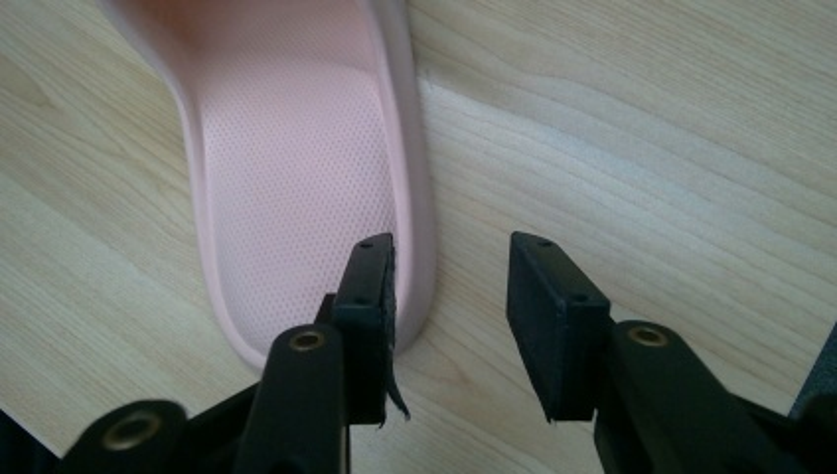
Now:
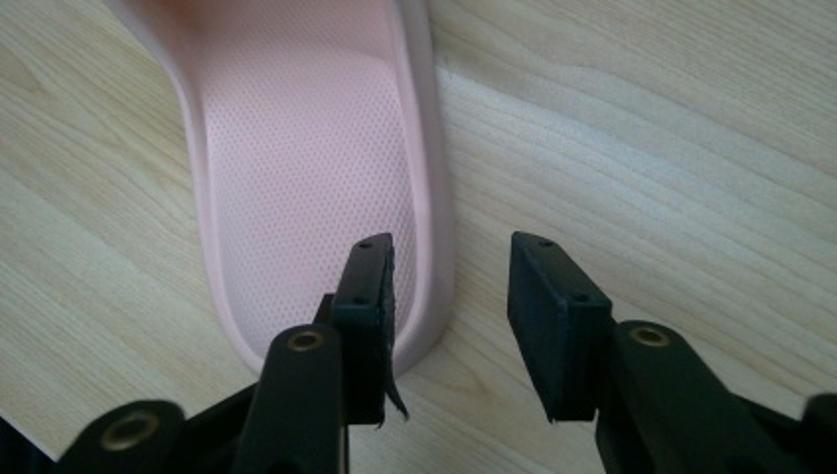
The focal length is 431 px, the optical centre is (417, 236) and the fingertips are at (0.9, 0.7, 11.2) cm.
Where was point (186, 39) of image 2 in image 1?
[185, 55]
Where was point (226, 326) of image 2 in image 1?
[222, 324]
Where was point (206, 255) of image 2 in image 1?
[203, 256]
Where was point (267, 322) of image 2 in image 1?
[263, 320]
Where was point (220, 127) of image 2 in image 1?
[216, 135]
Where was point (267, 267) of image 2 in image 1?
[262, 267]
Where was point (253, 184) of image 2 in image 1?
[247, 187]
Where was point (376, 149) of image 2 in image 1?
[360, 153]
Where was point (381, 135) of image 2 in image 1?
[365, 141]
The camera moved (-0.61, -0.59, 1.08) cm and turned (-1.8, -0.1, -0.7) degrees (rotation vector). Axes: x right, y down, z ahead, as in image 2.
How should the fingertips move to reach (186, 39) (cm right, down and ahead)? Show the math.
Same point in image 1: (185, 55)
Lens distortion: small
Corrected for the turn = (185, 55) rotated by (1.8, 0.1, 0.7) degrees = (185, 36)
Disparity in y = 36 - 39 = -3 px, too small to triangulate
Depth ≈ 14.9 cm
Right of the camera = (x - centre x) × depth / focal length = (186 - 417) × 14.9 / 431 = -8.0 cm
Down from the camera = (y - centre y) × depth / focal length = (39 - 236) × 14.9 / 431 = -6.8 cm
Offset = (right, down, depth) - fingertips = (-8.0, -6.8, 14.9) - (0.9, 0.7, 11.2) = (-8.9, -7.5, 3.7) cm
Between the fingers? no
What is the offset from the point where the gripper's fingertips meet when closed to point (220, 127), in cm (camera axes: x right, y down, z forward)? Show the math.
Same point in image 1: (216, 135)
Lens distortion: small
Corrected for the turn = (216, 135) rotated by (1.8, 0.1, 0.7) degrees = (217, 118)
Disparity in y = 118 - 127 = -9 px, too small to triangulate
Depth ≈ 14.9 cm
Right of the camera = (x - centre x) × depth / focal length = (220 - 417) × 14.9 / 431 = -6.8 cm
Down from the camera = (y - centre y) × depth / focal length = (127 - 236) × 14.9 / 431 = -3.8 cm
Offset = (right, down, depth) - fingertips = (-6.8, -3.8, 14.9) - (0.9, 0.7, 11.2) = (-7.7, -4.5, 3.7) cm
Between the fingers? no
